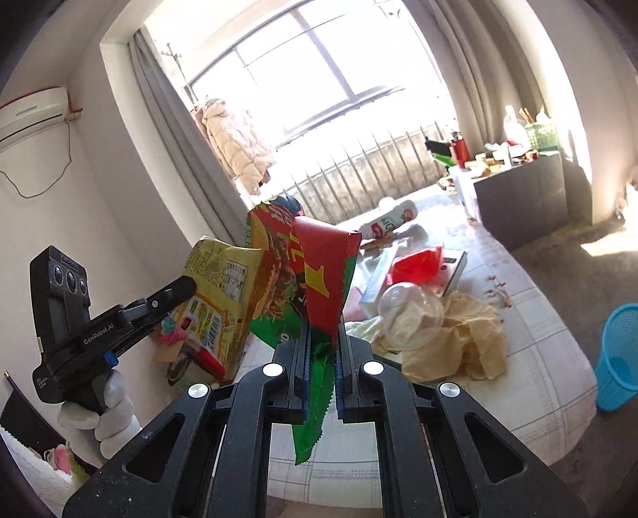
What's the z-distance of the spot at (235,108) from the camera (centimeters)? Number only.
177
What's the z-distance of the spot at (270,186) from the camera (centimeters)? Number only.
246
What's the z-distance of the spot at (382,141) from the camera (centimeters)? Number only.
203
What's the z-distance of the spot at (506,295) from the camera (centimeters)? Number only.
30
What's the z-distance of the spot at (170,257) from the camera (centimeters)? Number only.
126
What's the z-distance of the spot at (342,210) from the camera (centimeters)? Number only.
247
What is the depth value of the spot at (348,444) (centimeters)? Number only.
24
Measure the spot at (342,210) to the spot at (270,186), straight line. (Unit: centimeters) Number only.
80
